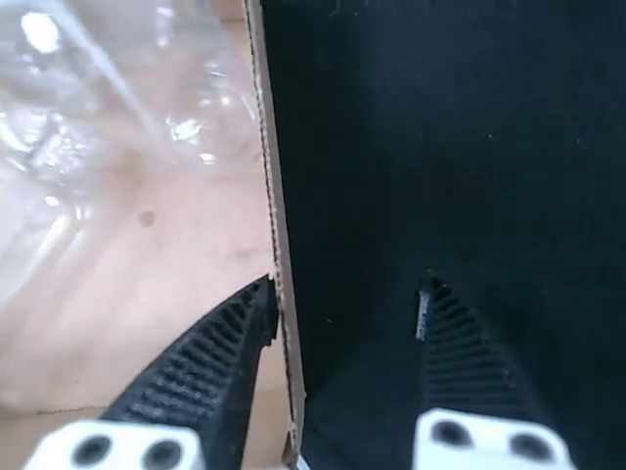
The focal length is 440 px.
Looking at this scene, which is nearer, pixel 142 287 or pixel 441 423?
pixel 441 423

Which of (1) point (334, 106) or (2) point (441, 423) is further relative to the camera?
(1) point (334, 106)

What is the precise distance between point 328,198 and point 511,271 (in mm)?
69

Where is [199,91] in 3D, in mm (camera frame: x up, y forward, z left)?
(50, 161, 39)

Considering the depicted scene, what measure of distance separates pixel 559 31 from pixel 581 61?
0.013 metres

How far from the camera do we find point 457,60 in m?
0.158

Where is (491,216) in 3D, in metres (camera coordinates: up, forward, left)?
(0.004, 0.157, -0.065)

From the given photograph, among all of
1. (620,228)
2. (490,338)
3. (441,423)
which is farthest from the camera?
(620,228)

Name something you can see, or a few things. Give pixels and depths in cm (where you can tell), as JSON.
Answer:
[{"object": "box wall", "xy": [276, 236]}, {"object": "box floor", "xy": [148, 295], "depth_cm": 16.3}]

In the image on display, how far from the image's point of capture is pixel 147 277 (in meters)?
0.163

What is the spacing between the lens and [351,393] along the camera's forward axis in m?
0.159

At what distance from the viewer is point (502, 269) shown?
0.156 meters

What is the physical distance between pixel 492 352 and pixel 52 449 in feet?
0.284

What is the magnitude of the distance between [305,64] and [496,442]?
13.2 cm

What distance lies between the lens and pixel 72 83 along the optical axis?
0.163 meters

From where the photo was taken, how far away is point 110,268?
0.165 m

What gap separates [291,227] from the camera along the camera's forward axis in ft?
0.525

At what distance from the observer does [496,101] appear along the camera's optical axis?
0.157 m
